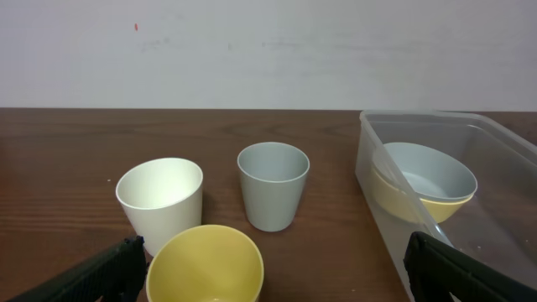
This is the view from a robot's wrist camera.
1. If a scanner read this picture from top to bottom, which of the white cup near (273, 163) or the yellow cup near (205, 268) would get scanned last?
the yellow cup
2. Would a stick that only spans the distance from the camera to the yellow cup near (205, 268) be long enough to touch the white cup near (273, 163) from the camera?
no
